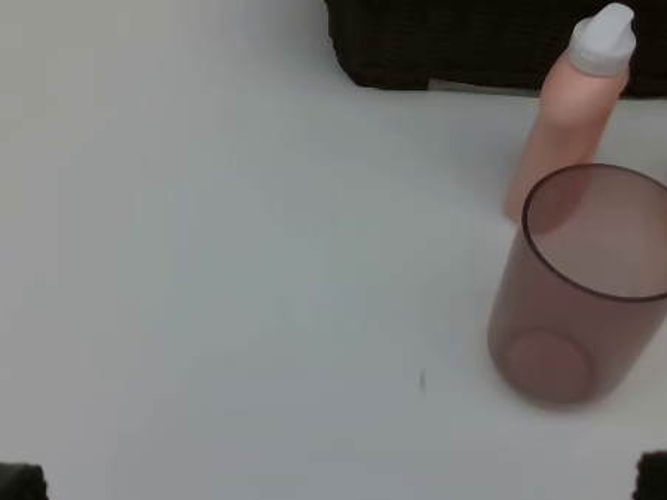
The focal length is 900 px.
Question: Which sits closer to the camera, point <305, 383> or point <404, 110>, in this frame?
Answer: Of point <305, 383> and point <404, 110>, the camera is closer to point <305, 383>.

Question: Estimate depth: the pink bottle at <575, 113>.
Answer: From the lens, the pink bottle at <575, 113> is about 41.3 centimeters away.

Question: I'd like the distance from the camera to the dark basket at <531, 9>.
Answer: The camera is separated from the dark basket at <531, 9> by 46.8 centimeters.

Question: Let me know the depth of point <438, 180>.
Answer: The distance between the lens and point <438, 180> is 49.2 centimeters.

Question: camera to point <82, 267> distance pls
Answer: Point <82, 267> lies at roughly 44.0 centimeters from the camera.

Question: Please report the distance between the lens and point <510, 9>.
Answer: The photo places point <510, 9> at a depth of 46.9 centimeters.

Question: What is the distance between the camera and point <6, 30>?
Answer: From where the picture was taken, point <6, 30> is about 53.6 centimeters away.

